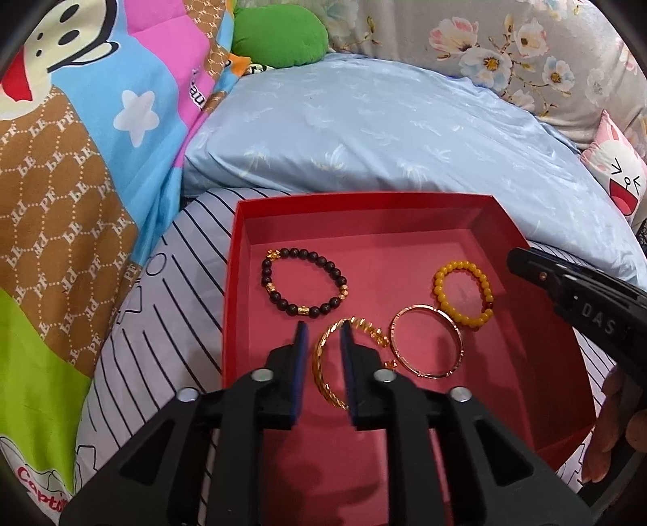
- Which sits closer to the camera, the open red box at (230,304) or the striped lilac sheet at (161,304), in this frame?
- The closer one is the open red box.
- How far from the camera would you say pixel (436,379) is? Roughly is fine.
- Looks like 147 millimetres.
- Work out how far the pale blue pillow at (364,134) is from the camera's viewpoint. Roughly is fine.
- 274 millimetres or so.
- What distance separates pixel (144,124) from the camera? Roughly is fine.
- Close to 173 millimetres.
